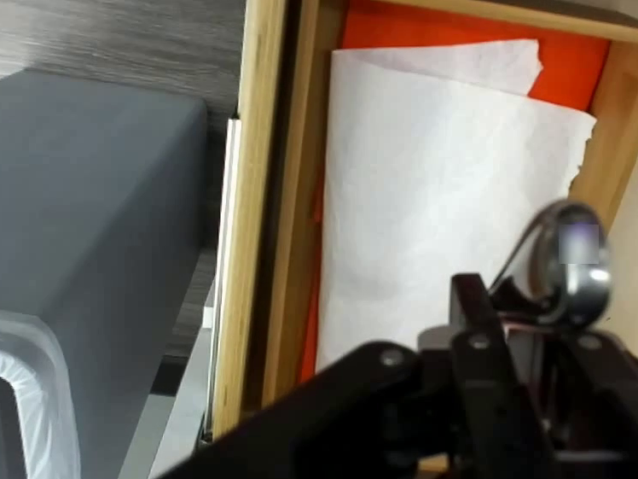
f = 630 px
> What's the depth of the grey bin at (26, 192) in this frame, in centimetres? Leave out the unit.
65.9
> Relative to the camera, is the surface at (231, 9) nearer than the surface at (506, 94)? Yes or no?
No.
> What depth does the camera see the surface at (460, 265) at, in centimetres? Leave out the unit.
35.4
> For this photo, is the surface at (540, 454) or the surface at (487, 209) closer to the camera?
surface at (540, 454)
> What's the camera's distance to the surface at (425, 59), in centimetres? Leave out the unit.
30.3
